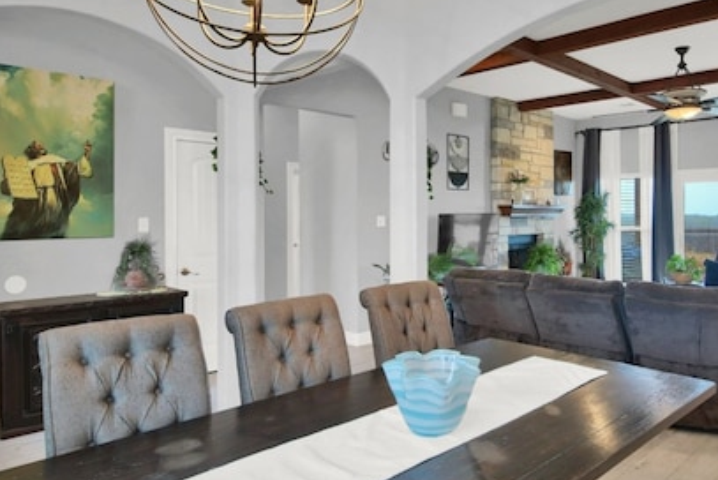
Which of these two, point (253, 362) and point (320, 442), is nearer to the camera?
point (320, 442)

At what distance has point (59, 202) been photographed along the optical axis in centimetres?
445

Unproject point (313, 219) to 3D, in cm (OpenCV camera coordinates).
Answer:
(-50, -24, 695)

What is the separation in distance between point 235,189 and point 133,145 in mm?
1145

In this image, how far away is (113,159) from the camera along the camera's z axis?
4676mm

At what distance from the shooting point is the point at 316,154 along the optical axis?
703 centimetres

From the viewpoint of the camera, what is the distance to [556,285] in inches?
147

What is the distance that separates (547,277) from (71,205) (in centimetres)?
338

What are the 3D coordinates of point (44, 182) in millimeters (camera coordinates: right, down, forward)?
(-2141, -406, 4395)

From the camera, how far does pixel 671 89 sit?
20.6 ft

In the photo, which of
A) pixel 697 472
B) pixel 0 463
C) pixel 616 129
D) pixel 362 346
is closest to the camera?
pixel 697 472

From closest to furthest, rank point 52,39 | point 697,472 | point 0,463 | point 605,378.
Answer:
point 605,378, point 697,472, point 0,463, point 52,39

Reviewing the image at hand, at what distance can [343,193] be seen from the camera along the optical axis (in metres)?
6.67

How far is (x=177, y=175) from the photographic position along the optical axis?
498cm

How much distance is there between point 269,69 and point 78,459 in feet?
10.3

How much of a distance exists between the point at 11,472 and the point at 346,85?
520cm

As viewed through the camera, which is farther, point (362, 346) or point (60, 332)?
point (362, 346)

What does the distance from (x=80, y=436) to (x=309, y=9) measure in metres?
1.41

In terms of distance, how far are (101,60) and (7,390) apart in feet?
7.63

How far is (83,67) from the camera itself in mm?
4500

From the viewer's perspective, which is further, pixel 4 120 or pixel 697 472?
pixel 4 120

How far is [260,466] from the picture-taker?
151 centimetres

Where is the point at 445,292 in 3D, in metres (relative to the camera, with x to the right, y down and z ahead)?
(0.75, 0.44, 5.01)
